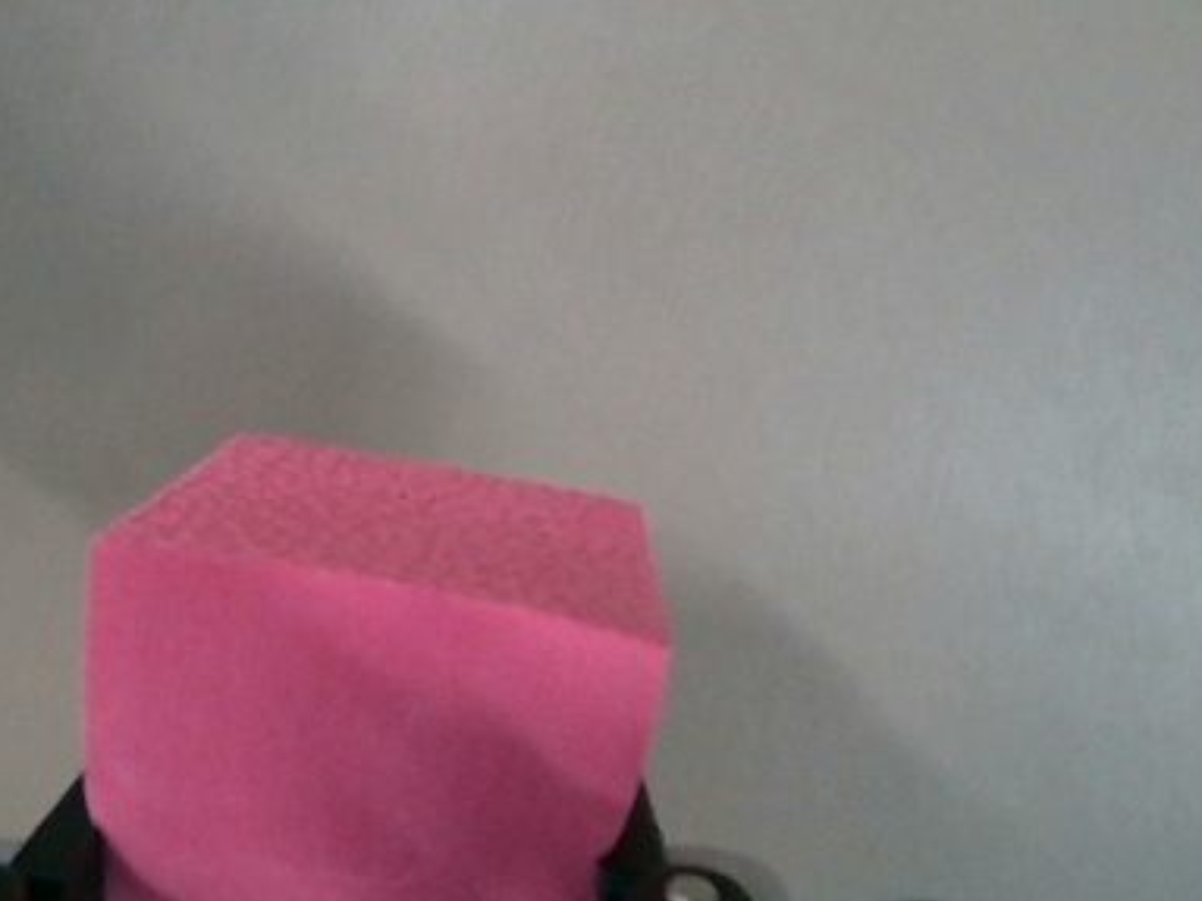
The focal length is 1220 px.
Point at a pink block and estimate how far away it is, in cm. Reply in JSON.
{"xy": [378, 676], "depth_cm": 12.1}
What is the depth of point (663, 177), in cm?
24.1
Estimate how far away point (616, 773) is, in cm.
12.0
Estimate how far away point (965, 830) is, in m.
0.247
